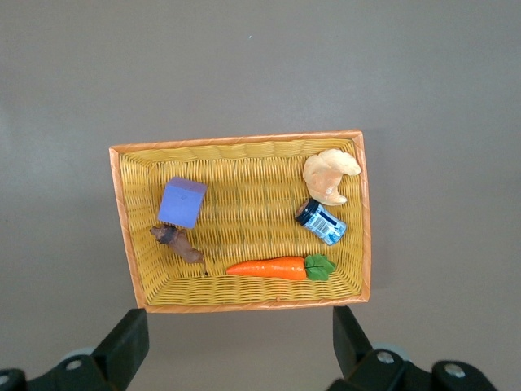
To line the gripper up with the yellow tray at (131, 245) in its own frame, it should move 19.8 cm left and 5.9 cm down.
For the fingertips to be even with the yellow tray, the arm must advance 34.3 cm.
